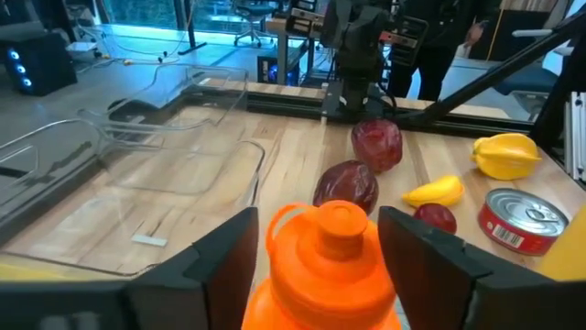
Prompt: Could you tell me how far to the left or right the tin can is from the fingers?
Response: right by 10.0 inches

Prompt: remaining end effector advance to the tin can?
Response: 8.0 inches

Prompt: How far do the arm's fingertips sit from the matte orange bottle?
Response: 1.0 inches

Prompt: in gripper-cam coordinates, is the tin can an up move or a down move?
Response: down

